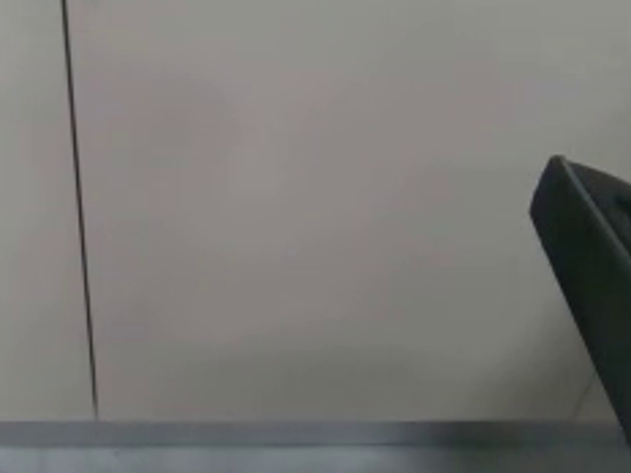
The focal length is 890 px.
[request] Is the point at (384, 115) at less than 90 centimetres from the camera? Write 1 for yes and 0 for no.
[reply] 1
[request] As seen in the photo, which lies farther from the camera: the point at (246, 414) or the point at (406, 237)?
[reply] point at (246, 414)
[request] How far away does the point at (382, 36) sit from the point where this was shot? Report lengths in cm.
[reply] 46.7
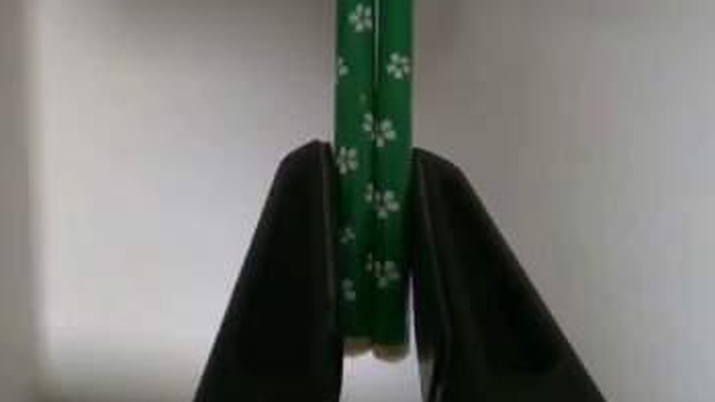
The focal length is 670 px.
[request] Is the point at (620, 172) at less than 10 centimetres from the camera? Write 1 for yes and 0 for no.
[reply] 0
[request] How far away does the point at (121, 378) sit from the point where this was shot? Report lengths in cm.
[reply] 20.3
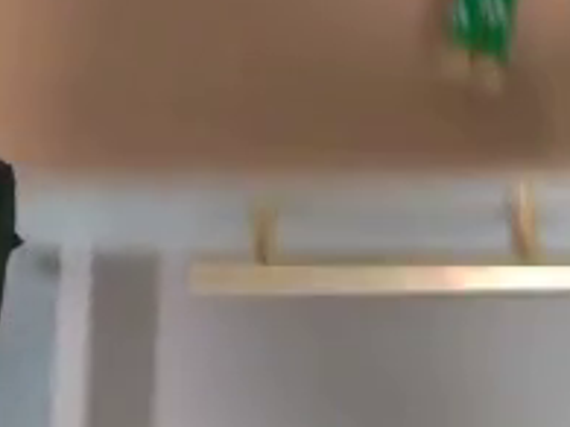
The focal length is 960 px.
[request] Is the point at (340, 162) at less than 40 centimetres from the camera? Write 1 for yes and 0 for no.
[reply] 1
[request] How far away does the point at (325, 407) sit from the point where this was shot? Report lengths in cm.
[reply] 59.4
